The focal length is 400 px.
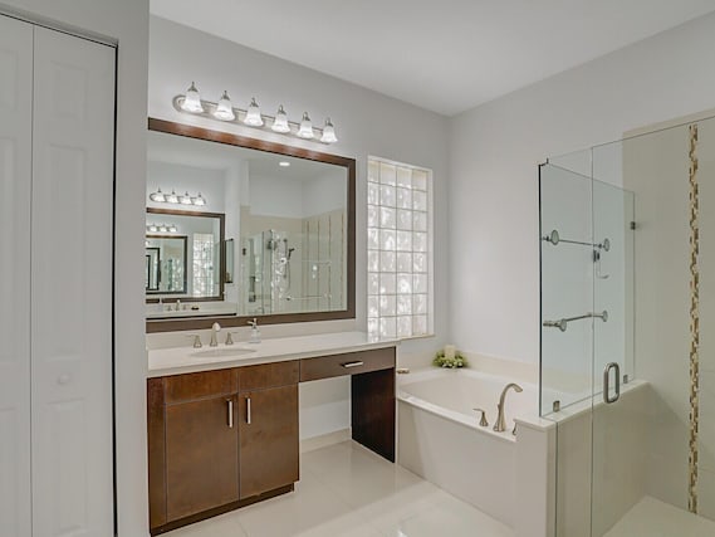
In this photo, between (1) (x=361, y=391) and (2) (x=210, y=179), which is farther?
(1) (x=361, y=391)

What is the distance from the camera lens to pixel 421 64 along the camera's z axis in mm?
2845

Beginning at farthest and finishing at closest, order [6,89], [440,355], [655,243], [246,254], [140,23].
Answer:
[440,355] > [246,254] > [655,243] > [140,23] > [6,89]

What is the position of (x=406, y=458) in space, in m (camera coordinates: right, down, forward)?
(0.32, 1.26, 2.65)

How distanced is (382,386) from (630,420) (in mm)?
1423

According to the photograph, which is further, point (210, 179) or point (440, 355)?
point (440, 355)

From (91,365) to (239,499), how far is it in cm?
107

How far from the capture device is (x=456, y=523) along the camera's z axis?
2079mm

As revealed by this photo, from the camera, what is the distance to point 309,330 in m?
2.92

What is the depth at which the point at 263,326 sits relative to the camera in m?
2.71

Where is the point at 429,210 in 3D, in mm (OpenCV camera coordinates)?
(657, -535, 3704)

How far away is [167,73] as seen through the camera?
2.34 m

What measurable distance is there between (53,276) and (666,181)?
299 cm

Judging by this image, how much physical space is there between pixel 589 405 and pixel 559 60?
2277mm

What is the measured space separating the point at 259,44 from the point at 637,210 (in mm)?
2508

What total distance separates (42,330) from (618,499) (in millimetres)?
2736

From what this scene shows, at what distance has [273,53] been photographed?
8.85 feet

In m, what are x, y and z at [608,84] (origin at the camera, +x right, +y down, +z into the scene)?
(1.68, -1.23, 2.74)

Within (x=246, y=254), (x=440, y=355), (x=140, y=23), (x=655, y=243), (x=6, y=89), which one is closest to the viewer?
(x=6, y=89)

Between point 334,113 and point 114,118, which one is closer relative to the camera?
point 114,118

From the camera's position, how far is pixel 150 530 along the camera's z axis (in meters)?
1.85

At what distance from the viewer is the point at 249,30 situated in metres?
2.43

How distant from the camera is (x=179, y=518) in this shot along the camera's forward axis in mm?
1895
